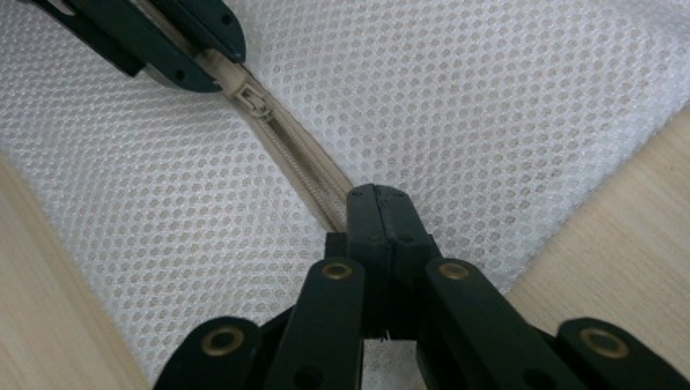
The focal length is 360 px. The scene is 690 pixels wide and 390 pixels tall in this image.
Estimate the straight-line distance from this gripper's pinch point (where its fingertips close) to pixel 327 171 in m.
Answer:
0.02

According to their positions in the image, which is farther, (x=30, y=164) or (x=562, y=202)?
(x=30, y=164)

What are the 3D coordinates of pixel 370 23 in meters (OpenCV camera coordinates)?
(0.009, -0.061, 0.125)

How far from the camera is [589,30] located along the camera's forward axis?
0.379 feet

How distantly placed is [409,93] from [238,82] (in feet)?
0.19

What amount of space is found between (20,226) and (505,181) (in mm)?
171

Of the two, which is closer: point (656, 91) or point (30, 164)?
point (656, 91)

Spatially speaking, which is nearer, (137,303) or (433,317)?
(433,317)

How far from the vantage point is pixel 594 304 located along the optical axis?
0.10m

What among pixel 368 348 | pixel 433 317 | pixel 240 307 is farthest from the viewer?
pixel 240 307

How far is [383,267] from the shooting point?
0.07 meters

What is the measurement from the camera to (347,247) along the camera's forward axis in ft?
0.25

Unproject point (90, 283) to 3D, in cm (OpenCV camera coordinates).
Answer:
(-8.8, 3.1, 12.2)

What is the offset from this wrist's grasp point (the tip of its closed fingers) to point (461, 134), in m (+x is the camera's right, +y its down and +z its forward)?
(0.029, -0.026, 0.002)

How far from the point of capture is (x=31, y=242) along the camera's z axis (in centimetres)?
12.7

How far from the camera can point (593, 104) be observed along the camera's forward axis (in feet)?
0.37

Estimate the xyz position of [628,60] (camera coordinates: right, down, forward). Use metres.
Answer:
(0.091, -0.043, 0.113)

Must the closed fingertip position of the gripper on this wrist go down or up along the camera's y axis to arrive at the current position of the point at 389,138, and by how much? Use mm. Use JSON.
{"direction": "up", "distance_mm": 25}

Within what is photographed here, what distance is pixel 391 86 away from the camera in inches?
4.74

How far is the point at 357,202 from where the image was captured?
88mm

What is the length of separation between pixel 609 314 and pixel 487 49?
9.1 cm

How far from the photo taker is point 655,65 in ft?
0.36

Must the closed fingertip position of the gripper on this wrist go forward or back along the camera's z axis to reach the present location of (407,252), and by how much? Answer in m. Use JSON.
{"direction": "back", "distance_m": 0.039}

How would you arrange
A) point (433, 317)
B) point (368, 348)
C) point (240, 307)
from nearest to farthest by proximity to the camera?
point (433, 317), point (368, 348), point (240, 307)

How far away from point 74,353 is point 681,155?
0.21m

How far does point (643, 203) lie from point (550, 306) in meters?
0.04

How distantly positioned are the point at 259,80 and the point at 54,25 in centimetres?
9.1
